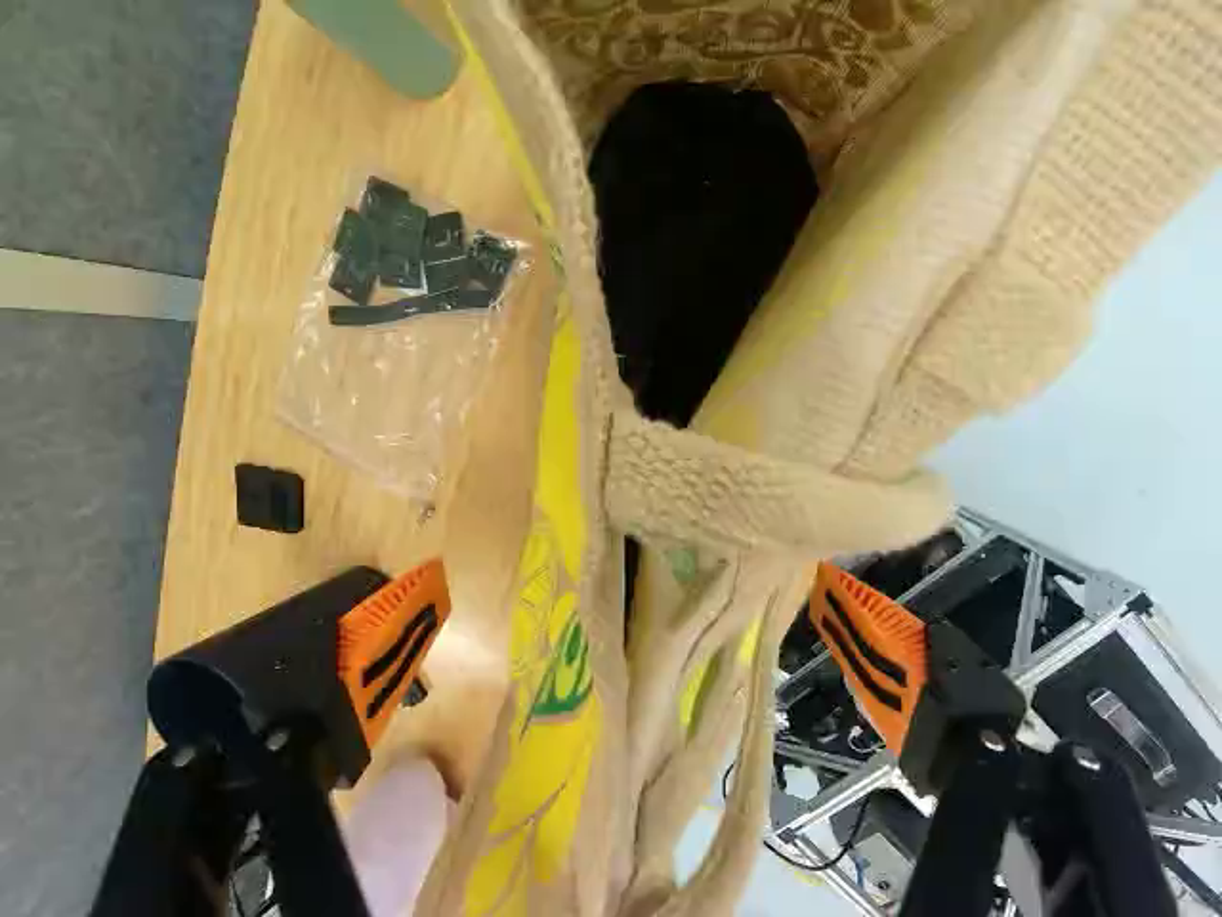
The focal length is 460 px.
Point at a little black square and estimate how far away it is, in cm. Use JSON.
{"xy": [270, 499], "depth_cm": 42.4}
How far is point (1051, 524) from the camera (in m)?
1.01
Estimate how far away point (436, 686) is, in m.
0.46
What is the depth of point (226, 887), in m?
0.10
